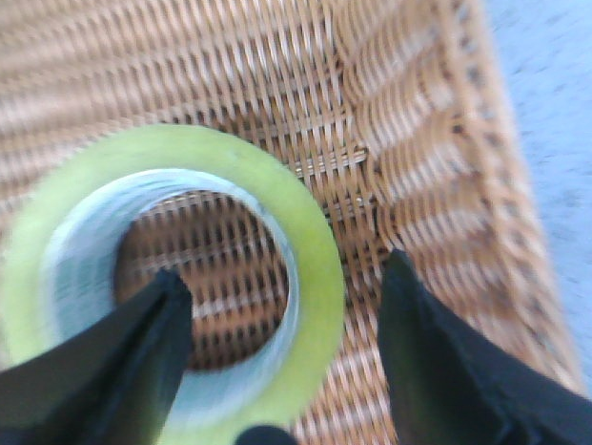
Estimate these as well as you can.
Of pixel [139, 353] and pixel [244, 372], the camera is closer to pixel [139, 353].
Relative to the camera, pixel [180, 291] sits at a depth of 109 mm.
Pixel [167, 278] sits 109 mm from the camera.
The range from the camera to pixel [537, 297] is 158 mm.
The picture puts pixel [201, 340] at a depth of 210 mm.
